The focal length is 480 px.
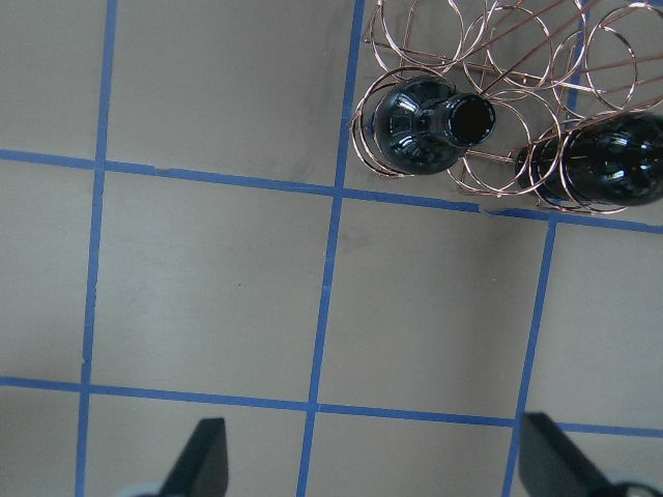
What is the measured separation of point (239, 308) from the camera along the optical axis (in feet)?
1.677

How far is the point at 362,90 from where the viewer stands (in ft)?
1.604

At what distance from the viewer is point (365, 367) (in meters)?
0.528

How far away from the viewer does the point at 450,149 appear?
33.4 cm

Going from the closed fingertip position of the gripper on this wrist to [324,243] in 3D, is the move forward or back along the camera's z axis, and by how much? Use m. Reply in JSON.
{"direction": "forward", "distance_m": 0.348}

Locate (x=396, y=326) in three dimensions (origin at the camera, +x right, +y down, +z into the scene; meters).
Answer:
(0.069, 0.083, 0.524)

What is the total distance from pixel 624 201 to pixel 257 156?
329 mm

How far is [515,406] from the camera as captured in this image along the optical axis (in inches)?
21.44

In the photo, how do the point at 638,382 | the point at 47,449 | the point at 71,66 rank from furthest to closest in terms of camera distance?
the point at 638,382, the point at 47,449, the point at 71,66

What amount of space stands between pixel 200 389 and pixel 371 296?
21.0cm

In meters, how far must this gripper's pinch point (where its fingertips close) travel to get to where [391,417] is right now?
0.402

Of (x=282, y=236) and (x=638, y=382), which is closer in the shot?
(x=282, y=236)

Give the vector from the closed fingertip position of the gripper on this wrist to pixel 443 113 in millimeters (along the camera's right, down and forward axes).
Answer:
(48, -133, 102)

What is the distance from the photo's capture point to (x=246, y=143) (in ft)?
1.606

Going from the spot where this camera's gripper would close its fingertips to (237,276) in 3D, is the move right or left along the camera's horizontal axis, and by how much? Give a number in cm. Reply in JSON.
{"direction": "left", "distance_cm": 11.3}

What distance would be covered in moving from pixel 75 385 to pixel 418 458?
0.384m

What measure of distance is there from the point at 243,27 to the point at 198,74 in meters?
0.064

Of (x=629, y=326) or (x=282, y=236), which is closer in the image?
(x=282, y=236)

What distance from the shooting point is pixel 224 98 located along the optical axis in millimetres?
483

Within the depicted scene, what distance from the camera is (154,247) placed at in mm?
498

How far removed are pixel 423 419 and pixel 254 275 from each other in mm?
248

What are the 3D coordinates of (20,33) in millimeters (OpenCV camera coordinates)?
(-304, -211, 463)

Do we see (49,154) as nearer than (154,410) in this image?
Yes

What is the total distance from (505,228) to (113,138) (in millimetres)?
416

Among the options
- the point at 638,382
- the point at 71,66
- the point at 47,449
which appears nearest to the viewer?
the point at 71,66

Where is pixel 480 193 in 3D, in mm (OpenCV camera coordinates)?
(145, -57, 473)

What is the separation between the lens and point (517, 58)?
19.48 inches
